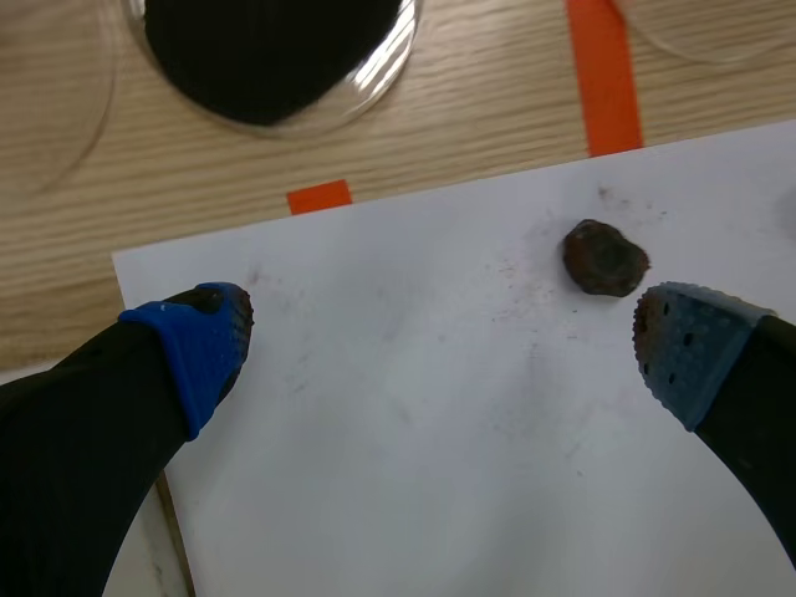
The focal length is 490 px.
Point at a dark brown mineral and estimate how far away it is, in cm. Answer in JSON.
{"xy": [603, 261], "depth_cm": 15.1}
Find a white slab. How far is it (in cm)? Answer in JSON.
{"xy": [440, 428], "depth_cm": 16.7}
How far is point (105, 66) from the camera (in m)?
0.15
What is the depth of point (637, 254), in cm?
15.0
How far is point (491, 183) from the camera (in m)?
0.16
